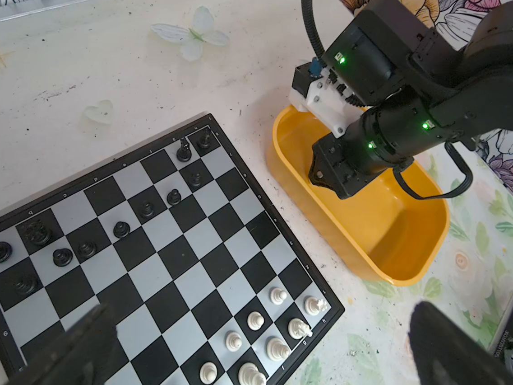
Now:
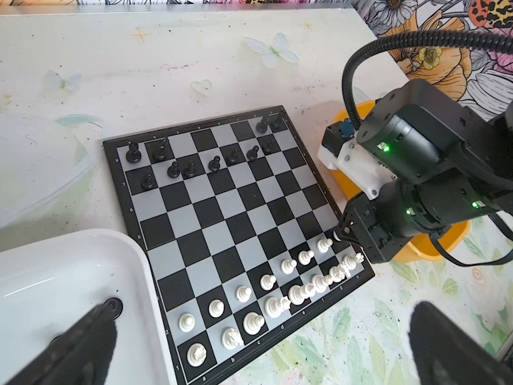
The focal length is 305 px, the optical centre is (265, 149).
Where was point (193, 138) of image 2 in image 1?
[89, 198]
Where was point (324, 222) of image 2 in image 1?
[277, 261]
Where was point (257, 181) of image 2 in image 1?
[184, 233]
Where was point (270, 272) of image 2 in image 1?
[213, 356]
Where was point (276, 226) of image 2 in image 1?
[215, 288]
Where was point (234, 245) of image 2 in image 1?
[160, 334]
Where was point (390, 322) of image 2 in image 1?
[368, 358]
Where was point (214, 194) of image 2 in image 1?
[126, 271]
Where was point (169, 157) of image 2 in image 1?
[56, 235]
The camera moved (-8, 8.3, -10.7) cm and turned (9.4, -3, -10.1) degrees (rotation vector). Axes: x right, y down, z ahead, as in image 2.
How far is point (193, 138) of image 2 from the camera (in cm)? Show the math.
Same point in image 1: (89, 198)
Lens distortion: small
Without the rotation = (89, 198) rotated by (-9.4, 3, 10.1) degrees = (94, 218)
Shift in x = 94 - 193 = -99 px
Pixels from centre = 94 - 265 = -171 px
Depth = (focal length · move right - pixels from centre · move ahead) / shift = (305 · (-8) - (-171) · (-10.7)) / (-99) = (-2440 - 1829.7) / (-99) = -4269.7 / (-99) = 43.1 cm
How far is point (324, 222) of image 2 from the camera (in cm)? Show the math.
Same point in image 1: (277, 261)
Lens distortion: small, but non-square pixels can throw off triangulation
Depth ≈ 43.9 cm
